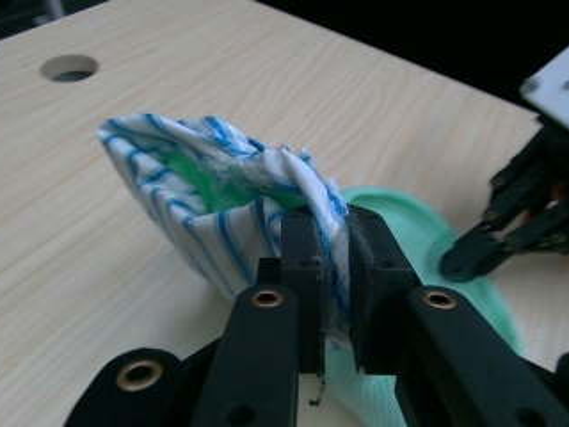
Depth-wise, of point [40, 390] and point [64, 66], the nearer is point [40, 390].
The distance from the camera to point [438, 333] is 60mm.
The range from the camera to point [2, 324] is 208mm.
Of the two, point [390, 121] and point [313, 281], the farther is point [390, 121].
